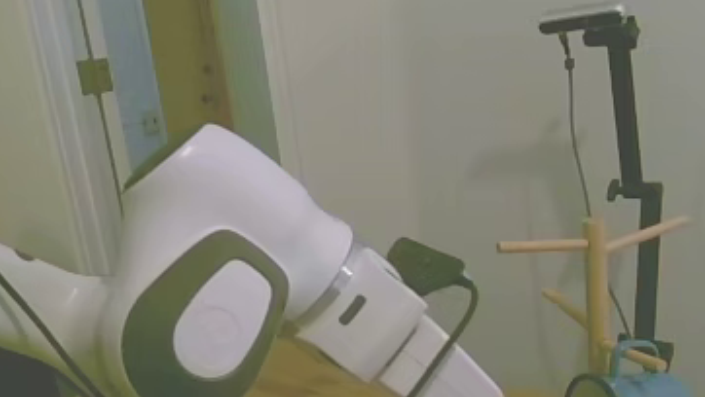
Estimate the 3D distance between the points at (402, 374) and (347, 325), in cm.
4.5
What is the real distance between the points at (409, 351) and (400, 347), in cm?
0.8
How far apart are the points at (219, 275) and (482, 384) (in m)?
0.174
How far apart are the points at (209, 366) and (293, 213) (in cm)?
11.2
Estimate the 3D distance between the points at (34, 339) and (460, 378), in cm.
27.3
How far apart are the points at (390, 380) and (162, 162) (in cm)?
18.8
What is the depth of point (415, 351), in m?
0.464
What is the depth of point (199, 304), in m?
0.423
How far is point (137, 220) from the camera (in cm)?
45.4
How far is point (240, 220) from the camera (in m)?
0.461
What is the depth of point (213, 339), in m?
0.425
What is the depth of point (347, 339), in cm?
47.0
